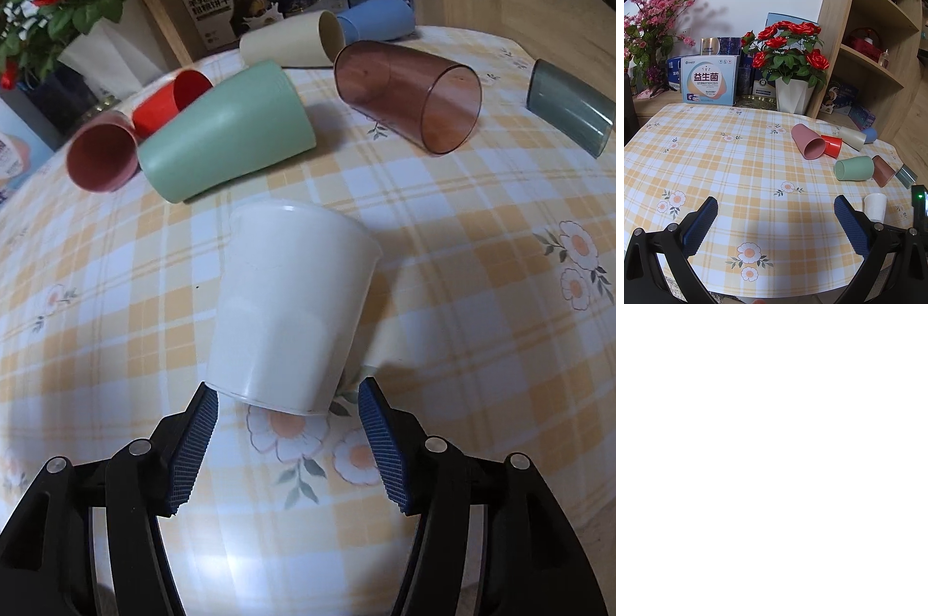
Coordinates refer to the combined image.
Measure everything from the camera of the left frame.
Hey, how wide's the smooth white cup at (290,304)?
About 5.3 cm.

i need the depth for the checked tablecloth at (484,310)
The checked tablecloth at (484,310) sits about 12.6 cm away.

